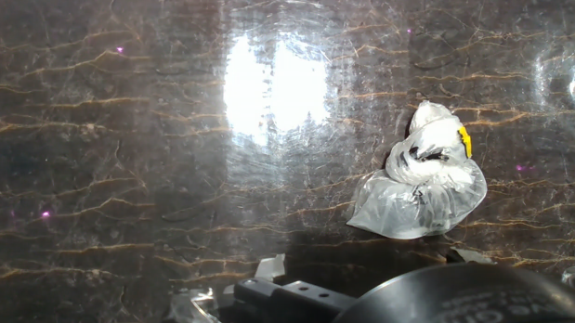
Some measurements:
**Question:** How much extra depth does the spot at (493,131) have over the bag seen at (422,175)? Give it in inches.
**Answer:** 2.3 inches

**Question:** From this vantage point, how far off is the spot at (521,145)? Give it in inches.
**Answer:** 16.5 inches

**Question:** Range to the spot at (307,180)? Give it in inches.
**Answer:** 16.7 inches

